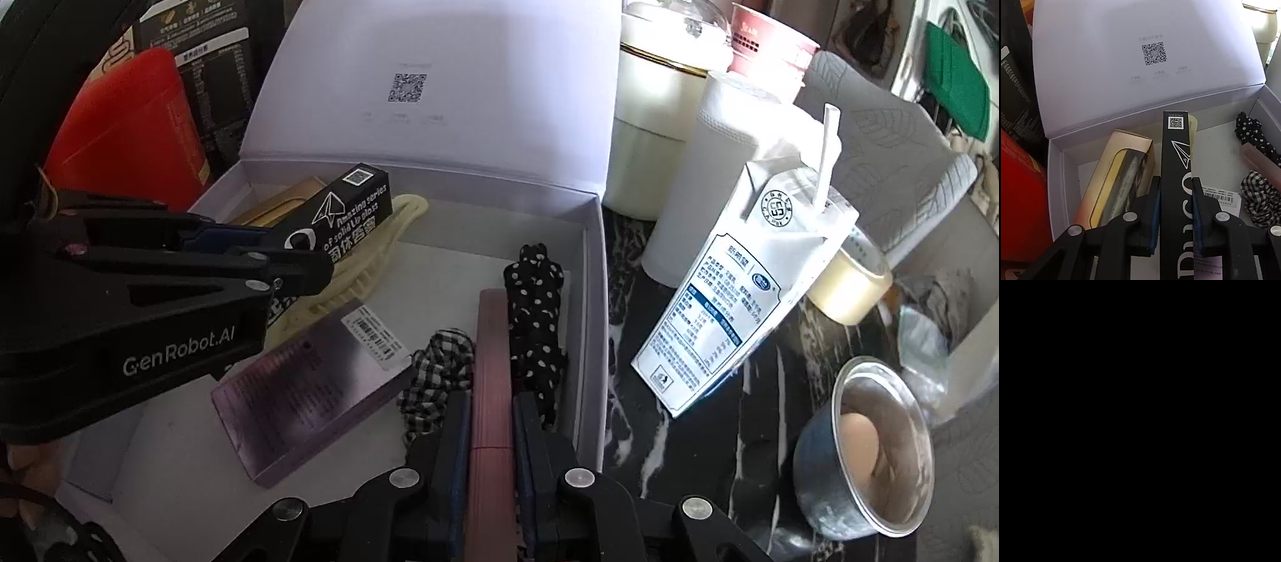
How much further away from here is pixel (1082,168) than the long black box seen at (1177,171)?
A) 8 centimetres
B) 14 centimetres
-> A)
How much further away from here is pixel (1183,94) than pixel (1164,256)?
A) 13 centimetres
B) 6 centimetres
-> B)
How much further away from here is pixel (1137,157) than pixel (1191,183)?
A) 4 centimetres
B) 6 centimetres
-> A)
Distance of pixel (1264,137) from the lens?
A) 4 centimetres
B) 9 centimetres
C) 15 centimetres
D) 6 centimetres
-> C)
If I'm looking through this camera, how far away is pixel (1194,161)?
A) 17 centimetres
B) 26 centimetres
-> A)
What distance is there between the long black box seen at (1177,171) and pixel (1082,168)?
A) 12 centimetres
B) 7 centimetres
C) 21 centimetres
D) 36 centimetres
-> A)
